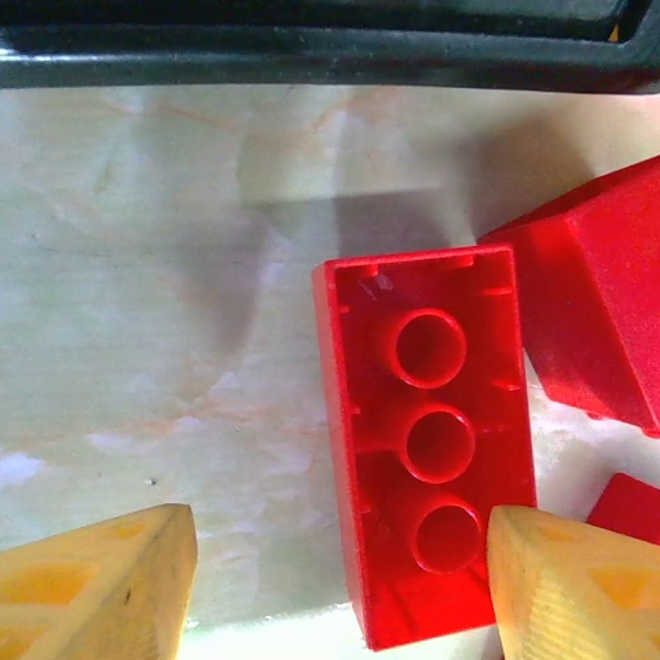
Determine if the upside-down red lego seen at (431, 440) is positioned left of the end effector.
no

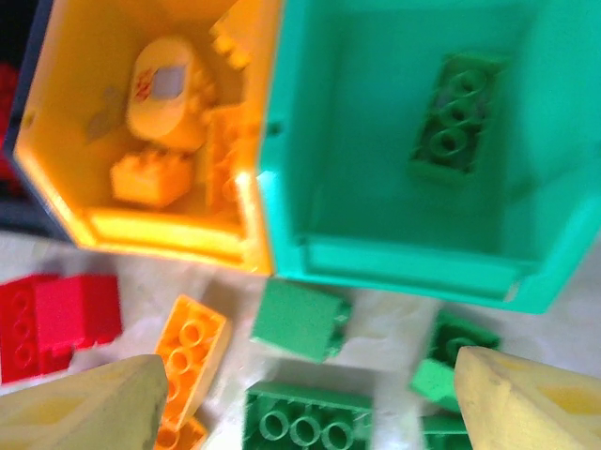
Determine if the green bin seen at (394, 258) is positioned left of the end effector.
no

